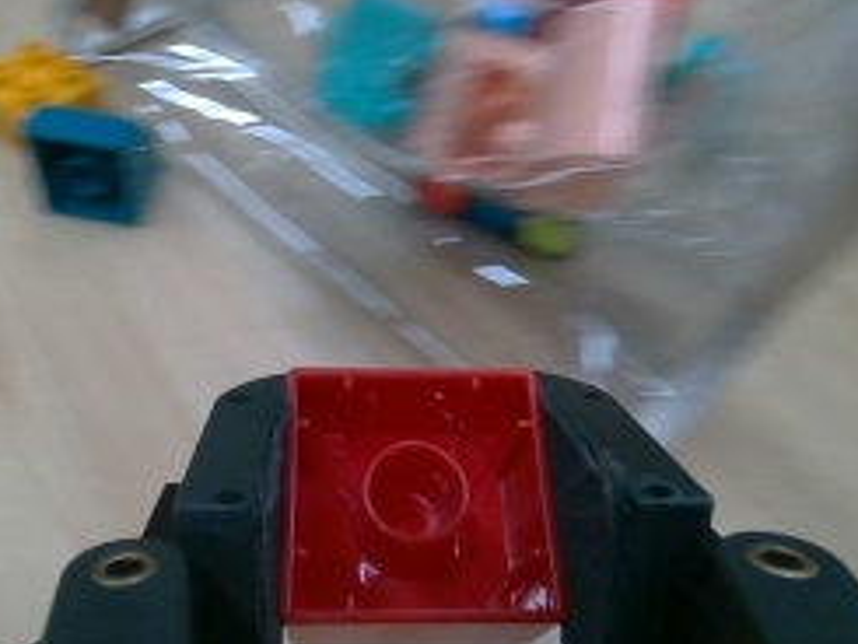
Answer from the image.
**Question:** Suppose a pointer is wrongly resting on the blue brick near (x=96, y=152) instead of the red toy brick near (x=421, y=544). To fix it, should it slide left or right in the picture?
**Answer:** Right.

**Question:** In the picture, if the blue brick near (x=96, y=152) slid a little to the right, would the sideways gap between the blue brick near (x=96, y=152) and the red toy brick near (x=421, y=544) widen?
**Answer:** No.

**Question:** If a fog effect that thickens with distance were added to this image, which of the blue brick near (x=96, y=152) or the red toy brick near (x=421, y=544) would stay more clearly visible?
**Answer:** The red toy brick.

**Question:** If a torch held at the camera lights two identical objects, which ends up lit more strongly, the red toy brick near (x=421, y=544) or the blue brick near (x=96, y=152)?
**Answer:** The red toy brick.

